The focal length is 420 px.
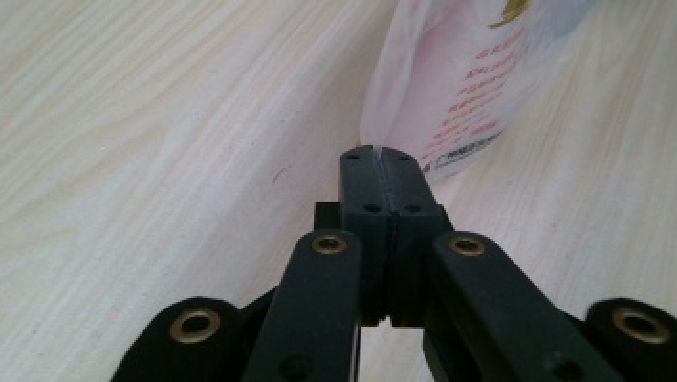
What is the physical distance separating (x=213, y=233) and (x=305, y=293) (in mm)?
120

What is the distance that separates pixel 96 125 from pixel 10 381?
4.19 inches

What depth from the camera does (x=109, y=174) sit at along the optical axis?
182mm

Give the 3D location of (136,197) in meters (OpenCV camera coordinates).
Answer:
(-0.086, 0.003, 0.179)

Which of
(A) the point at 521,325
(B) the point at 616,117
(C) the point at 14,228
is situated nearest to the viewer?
(A) the point at 521,325

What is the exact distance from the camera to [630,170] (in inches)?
8.01

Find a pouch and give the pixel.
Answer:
(477, 60)

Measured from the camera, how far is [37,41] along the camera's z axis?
0.209 metres

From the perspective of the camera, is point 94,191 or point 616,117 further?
point 616,117

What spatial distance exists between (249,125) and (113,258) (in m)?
0.081

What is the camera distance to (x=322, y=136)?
199 millimetres

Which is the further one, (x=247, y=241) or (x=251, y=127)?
(x=251, y=127)

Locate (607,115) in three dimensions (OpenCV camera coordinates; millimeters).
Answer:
(144, -41, 217)

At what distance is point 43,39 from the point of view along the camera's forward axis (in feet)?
0.688

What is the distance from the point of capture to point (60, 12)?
0.218 meters

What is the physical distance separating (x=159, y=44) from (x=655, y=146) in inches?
10.35

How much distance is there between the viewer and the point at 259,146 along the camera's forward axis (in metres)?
0.194

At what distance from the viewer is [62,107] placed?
0.194m
